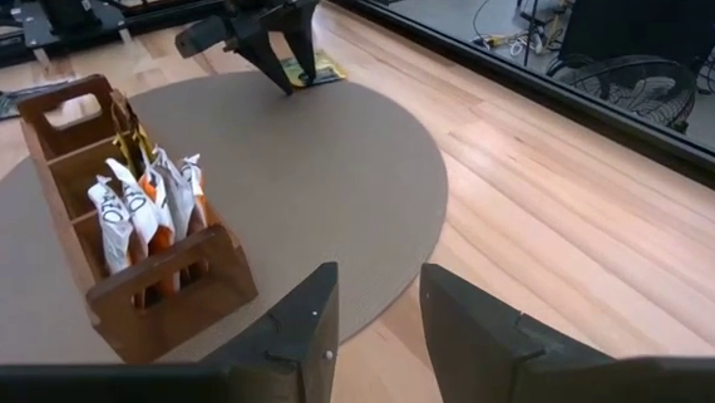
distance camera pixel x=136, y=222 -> 19.8 centimetres.
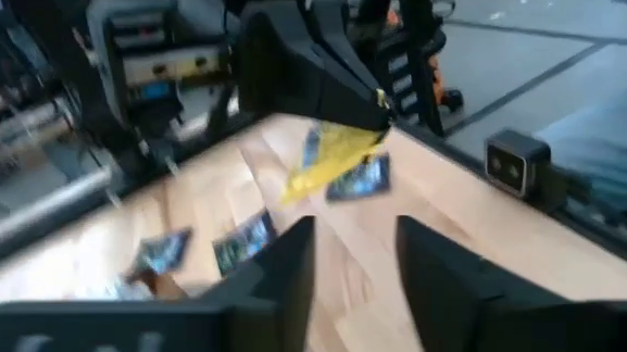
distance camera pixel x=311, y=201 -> 41.7 centimetres.
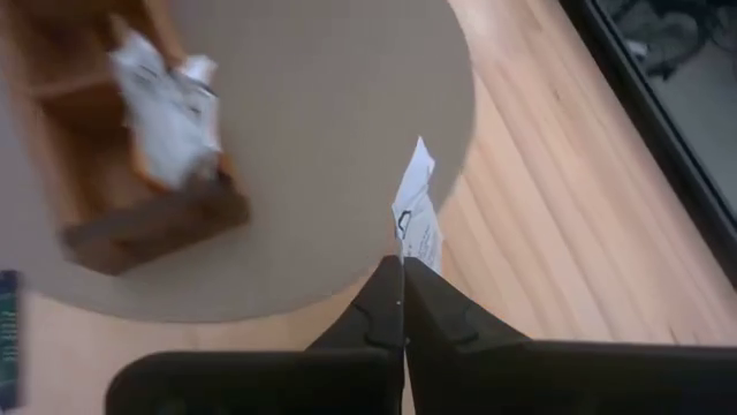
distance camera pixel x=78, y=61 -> 22.5 centimetres.
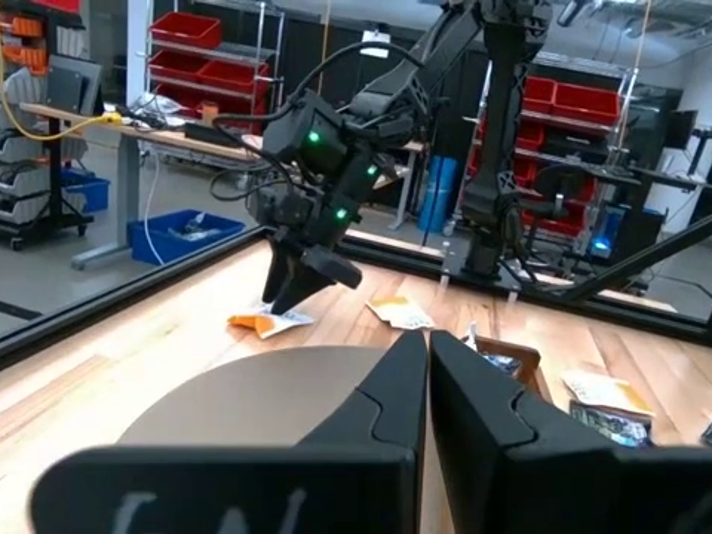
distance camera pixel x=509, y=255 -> 78.6 centimetres.
